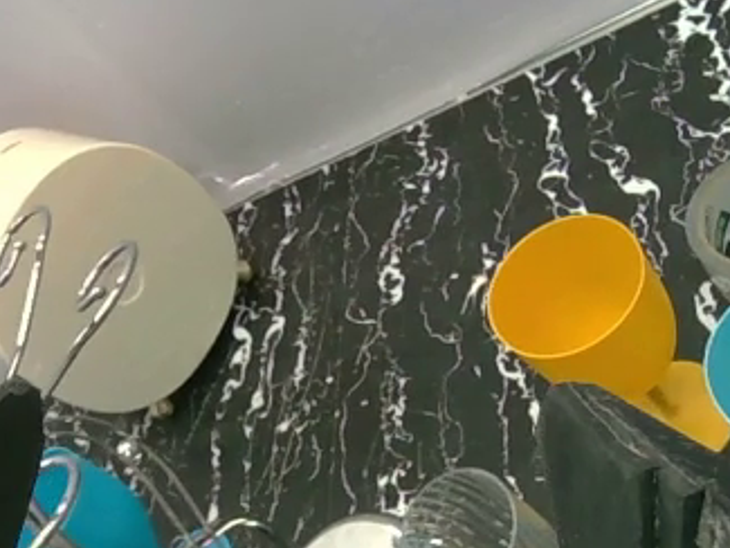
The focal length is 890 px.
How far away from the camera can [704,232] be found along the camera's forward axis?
0.554 meters

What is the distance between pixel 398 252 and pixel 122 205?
9.39 inches

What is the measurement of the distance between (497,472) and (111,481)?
0.289 meters

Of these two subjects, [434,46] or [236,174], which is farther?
[236,174]

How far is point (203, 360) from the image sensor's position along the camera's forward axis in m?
0.852

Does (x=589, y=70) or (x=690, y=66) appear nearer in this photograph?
(x=690, y=66)

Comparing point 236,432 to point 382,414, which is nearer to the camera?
point 382,414

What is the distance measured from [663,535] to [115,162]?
0.686m

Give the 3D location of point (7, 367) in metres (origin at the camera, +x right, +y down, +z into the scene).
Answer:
(-0.297, 0.078, 0.723)

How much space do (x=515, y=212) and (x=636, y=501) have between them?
621 millimetres

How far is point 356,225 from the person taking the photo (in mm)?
822

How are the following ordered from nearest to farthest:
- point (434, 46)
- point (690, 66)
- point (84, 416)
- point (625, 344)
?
point (625, 344)
point (690, 66)
point (434, 46)
point (84, 416)

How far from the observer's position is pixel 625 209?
2.140 feet

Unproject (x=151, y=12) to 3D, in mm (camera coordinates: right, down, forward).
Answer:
(-194, -238, 803)

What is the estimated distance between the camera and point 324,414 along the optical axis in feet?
2.369

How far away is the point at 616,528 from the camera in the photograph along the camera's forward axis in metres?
0.113

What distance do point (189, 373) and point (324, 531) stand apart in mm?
248

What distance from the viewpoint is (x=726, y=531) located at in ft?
0.275

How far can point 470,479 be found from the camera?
372 millimetres

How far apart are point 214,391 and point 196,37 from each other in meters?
0.331

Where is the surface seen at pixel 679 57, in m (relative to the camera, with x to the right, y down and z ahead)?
(0.245, -0.169, 0.698)

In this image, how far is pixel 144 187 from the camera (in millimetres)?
752

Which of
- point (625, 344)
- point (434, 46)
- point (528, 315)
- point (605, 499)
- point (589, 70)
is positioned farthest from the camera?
point (434, 46)
